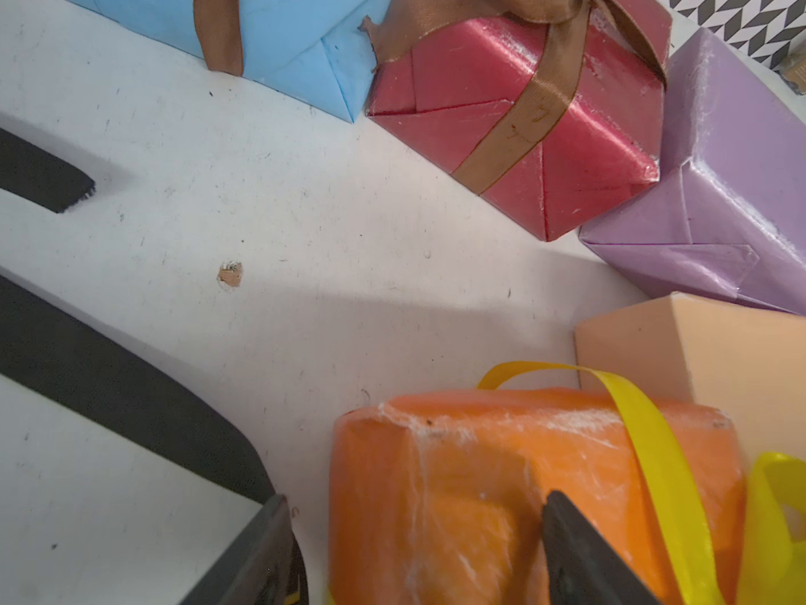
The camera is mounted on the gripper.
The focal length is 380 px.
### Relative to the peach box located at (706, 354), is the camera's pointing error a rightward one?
No

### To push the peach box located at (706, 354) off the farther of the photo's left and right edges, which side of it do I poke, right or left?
Right

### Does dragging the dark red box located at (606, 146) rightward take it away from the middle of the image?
Yes

